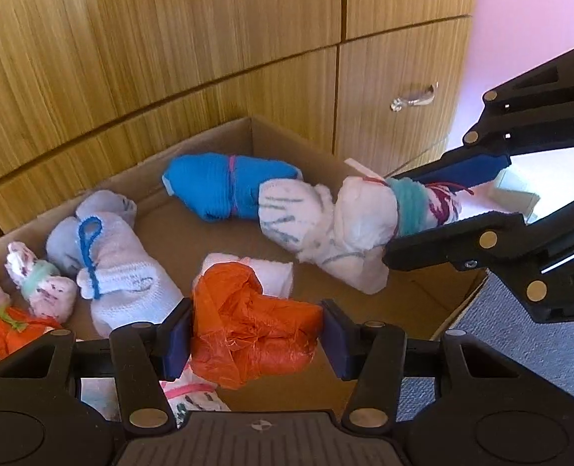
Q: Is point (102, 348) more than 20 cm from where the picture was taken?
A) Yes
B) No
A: B) No
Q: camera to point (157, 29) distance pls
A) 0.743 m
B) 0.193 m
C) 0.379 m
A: B) 0.193 m
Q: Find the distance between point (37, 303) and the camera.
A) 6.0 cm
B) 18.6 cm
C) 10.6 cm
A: B) 18.6 cm
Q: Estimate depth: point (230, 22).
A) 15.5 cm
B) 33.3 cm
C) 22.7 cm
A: C) 22.7 cm
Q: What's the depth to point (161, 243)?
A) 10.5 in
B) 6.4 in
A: A) 10.5 in
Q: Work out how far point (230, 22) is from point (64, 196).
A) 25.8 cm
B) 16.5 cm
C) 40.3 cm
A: B) 16.5 cm
